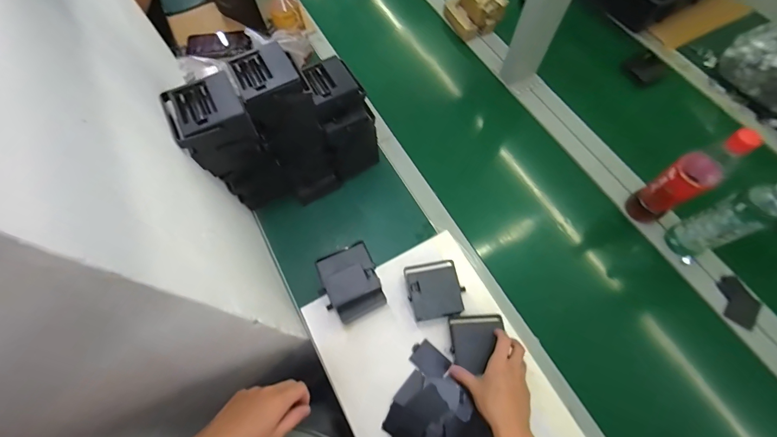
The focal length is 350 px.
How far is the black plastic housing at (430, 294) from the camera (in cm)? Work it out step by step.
Edge pixels: (408, 298), (464, 287)
Actual size: about 10.1 cm
Size in the image = sqrt((464 - 408)^2 + (298 - 287)^2) = 57 px
Distance = focal length * actual size / size in the image = 350 * 10.1 / 57 = 62.0 cm
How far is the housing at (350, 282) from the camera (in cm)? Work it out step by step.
Edge pixels: (334, 252), (363, 315)
Actual size: about 12.1 cm
Size in the image = sqrt((363 - 334)^2 + (315 - 252)^2) = 69 px
Distance = focal length * actual size / size in the image = 350 * 12.1 / 69 = 61.4 cm
